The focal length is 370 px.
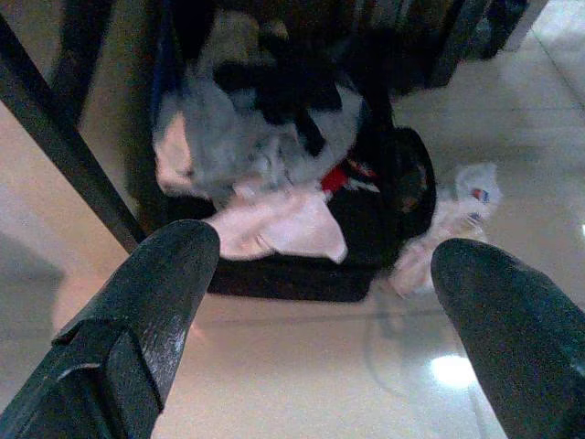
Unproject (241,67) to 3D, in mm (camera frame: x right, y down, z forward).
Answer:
(-96, -281, 662)

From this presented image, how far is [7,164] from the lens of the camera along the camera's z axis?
0.44 m

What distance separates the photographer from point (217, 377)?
26.87 inches

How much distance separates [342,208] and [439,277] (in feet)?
1.83

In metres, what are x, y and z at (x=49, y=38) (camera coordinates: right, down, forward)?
(-0.216, -0.163, 0.323)

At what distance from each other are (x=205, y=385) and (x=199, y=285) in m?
0.66

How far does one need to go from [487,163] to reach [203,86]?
70.7cm

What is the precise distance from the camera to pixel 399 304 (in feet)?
2.48

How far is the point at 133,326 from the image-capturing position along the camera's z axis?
62mm

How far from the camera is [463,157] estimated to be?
961 millimetres

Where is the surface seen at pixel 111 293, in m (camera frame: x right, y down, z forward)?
(-0.033, 0.012, 0.066)

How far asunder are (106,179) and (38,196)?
163 millimetres

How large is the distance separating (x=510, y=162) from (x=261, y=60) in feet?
2.28

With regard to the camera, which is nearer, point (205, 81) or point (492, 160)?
point (205, 81)

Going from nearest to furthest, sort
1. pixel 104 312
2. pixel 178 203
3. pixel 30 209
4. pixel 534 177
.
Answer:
pixel 104 312 → pixel 30 209 → pixel 178 203 → pixel 534 177

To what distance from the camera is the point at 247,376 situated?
26.96 inches

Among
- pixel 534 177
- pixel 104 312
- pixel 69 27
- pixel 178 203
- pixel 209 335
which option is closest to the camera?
pixel 104 312

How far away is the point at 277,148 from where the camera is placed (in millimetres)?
603

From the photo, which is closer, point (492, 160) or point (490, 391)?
point (490, 391)

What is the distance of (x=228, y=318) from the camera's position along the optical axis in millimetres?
734

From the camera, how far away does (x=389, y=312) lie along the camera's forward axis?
2.457ft

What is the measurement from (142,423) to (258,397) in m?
0.66

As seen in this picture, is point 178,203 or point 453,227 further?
point 453,227
